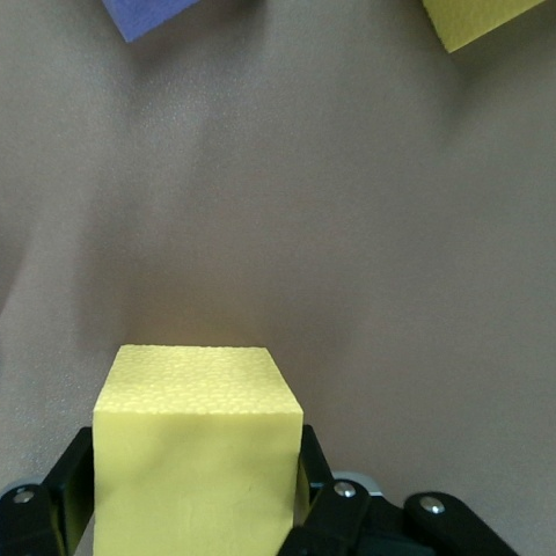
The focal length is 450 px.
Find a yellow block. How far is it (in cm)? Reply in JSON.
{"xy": [196, 425], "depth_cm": 12.5}
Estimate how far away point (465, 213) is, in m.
0.185
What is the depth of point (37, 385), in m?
0.181
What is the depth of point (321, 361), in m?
0.190
